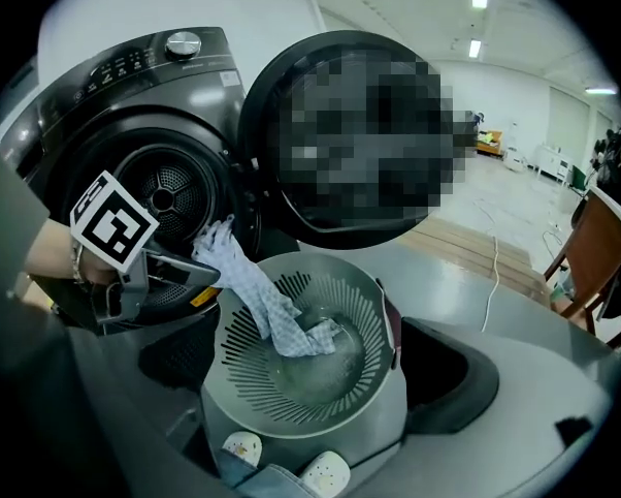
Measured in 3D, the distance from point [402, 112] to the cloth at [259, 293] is 47 cm.
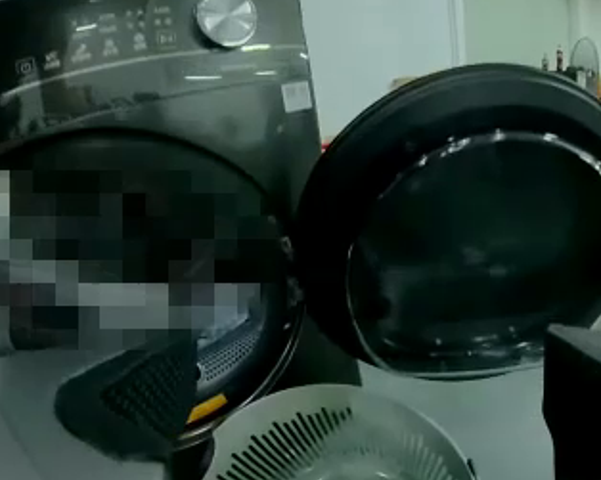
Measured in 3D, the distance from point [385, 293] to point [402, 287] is 2 cm.
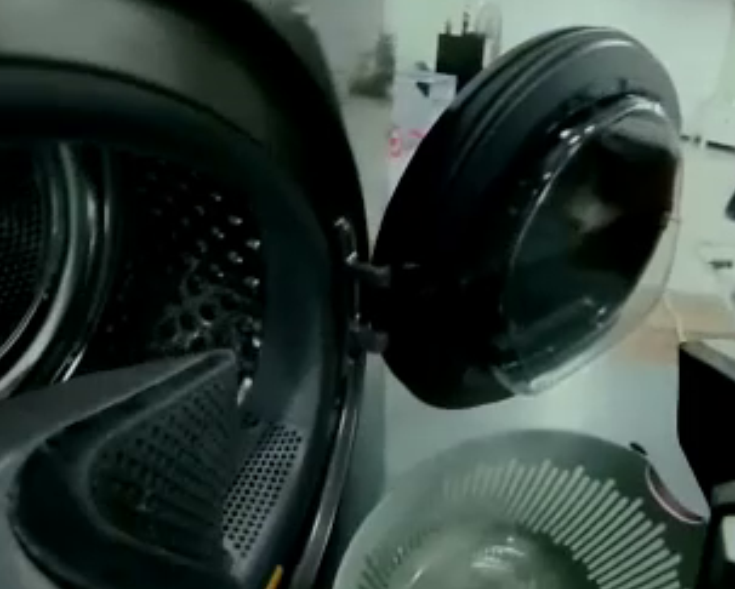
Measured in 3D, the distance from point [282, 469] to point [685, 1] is 658 cm.
